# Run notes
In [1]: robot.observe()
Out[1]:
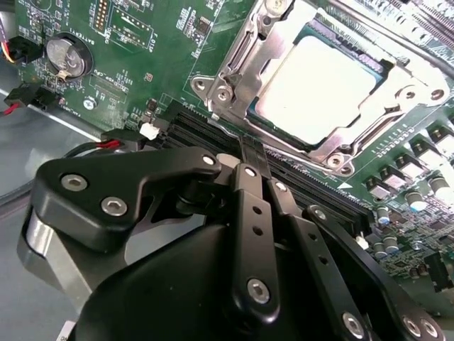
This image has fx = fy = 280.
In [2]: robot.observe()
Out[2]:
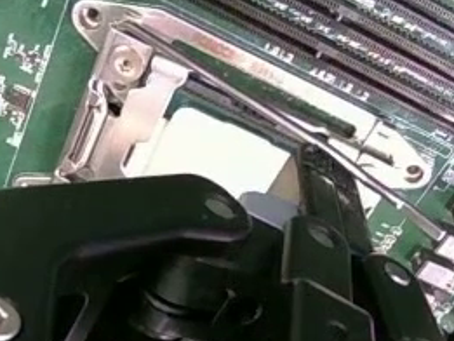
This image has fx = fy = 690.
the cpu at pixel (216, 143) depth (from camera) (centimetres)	17.9
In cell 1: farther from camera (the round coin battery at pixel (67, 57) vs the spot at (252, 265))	round coin battery at pixel (67, 57)
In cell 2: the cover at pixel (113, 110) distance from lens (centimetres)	18.2
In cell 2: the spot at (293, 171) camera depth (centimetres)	15.3
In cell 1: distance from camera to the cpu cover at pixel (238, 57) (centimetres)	12.3
